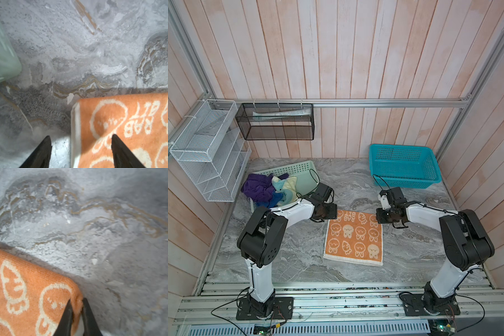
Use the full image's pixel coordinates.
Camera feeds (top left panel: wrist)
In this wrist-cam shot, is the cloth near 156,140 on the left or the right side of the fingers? Right, I think.
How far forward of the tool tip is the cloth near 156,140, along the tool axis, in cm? 3.3 cm along the approach axis.
